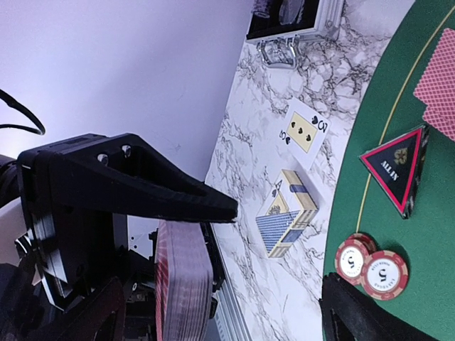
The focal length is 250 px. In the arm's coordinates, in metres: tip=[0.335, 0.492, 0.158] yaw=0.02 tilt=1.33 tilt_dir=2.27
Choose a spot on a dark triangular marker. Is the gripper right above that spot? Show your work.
Dark triangular marker: pixel (394, 163)
Spot straight below the gripper: (224, 292)
Error right in the picture ≈ 0.018 m
Error up in the picture ≈ 0.073 m
Picture right, in the arm's axes = (cos(yaw), sin(yaw)) = (cos(0.02), sin(0.02)) = (1.000, 0.020)
Picture up, in the arm's axes = (-sin(yaw), cos(yaw)) = (-0.020, 1.000)
Move = error right · picture right + error up · picture up = 0.018 · (1.000, 0.020) + 0.073 · (-0.020, 1.000) = (0.017, 0.073) m
New position = tip + move = (0.335, 0.492) + (0.017, 0.073) = (0.352, 0.565) m
Length of the move = √(0.017² + 0.073²) = 0.075 m
Lined up (within 0.02 m)? 0.075 ≥ 0.02, so no
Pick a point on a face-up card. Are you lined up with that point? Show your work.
Face-up card: pixel (306, 128)
Spot straight below the gripper: (224, 292)
Error right in the picture ≈ -0.085 m (measured in the arm's xy plane; from this camera angle, the point appears right of the landing spot)
Error up in the picture ≈ 0.163 m
Picture right, in the arm's axes = (cos(yaw), sin(yaw)) = (cos(0.02), sin(0.02)) = (1.000, 0.020)
Picture up, in the arm's axes = (-sin(yaw), cos(yaw)) = (-0.020, 1.000)
Move = error right · picture right + error up · picture up = -0.085 · (1.000, 0.020) + 0.163 · (-0.020, 1.000) = (-0.088, 0.161) m
New position = tip + move = (0.335, 0.492) + (-0.088, 0.161) = (0.247, 0.653) m
Length of the move = √((-0.088)² + 0.161²) = 0.183 m
Lined up (within 0.02 m)? 0.183 ≥ 0.02, so no
